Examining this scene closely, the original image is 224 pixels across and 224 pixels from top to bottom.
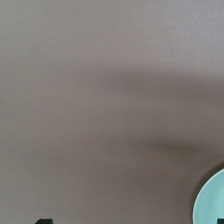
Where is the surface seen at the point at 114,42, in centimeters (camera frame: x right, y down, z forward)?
(0.5, -10.1, 41.0)

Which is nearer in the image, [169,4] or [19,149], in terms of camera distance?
[169,4]

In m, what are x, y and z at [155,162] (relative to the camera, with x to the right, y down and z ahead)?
(0.070, 0.081, 0.432)

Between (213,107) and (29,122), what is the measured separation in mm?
305

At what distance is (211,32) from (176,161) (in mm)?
197

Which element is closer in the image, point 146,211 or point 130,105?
point 130,105

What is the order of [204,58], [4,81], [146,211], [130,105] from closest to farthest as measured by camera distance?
[204,58], [130,105], [146,211], [4,81]

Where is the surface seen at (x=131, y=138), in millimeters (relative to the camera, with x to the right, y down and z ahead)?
(32, 41, 436)

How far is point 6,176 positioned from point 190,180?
13.25 inches

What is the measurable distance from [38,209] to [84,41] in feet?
1.046

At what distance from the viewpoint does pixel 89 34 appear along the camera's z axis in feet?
1.379

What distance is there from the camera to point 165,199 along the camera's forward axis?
1.444 ft

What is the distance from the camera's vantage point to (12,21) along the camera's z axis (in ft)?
1.501

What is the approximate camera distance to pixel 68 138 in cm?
47.4

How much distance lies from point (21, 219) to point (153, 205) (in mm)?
265

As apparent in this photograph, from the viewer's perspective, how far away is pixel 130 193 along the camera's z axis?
45.9cm

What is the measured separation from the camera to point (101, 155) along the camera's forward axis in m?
0.461

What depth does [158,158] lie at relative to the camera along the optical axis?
428mm

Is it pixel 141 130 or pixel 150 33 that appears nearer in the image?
pixel 150 33

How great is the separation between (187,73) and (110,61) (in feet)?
0.380

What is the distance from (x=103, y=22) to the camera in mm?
409

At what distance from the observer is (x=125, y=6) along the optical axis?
393 mm

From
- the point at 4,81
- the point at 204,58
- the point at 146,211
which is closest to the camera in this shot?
the point at 204,58
